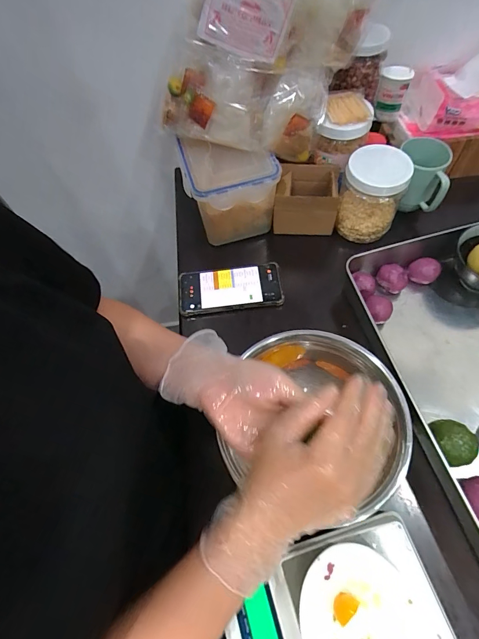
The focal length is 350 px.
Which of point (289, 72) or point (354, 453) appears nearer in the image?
point (354, 453)

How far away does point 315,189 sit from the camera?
586 millimetres

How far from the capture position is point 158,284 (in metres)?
1.124

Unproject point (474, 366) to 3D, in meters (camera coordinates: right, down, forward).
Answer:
(0.328, 0.065, 0.488)

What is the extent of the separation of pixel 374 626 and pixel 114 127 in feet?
2.469

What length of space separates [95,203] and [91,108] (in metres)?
0.281

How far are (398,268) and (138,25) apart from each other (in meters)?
0.492

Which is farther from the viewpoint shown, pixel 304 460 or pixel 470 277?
pixel 470 277

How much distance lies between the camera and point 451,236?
52.5 centimetres

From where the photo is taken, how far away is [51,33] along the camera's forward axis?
52.8 centimetres

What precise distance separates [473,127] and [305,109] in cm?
31.5

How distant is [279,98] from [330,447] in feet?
1.522

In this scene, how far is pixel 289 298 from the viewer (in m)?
0.684

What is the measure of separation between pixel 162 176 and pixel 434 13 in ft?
1.794

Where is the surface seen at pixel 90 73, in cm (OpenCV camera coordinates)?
(-23.2, -38.3, 54.3)

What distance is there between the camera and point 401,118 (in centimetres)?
61.6

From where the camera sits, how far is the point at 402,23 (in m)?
0.651

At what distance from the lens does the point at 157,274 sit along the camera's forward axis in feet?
3.588

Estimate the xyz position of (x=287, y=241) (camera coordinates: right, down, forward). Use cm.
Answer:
(8.7, -14.1, 62.8)

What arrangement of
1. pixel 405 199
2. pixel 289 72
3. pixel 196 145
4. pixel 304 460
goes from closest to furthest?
pixel 304 460 → pixel 289 72 → pixel 196 145 → pixel 405 199

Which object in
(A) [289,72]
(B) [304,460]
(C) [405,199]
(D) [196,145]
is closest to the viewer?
(B) [304,460]

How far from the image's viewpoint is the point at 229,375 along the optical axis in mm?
321

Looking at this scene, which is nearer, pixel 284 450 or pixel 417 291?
pixel 284 450
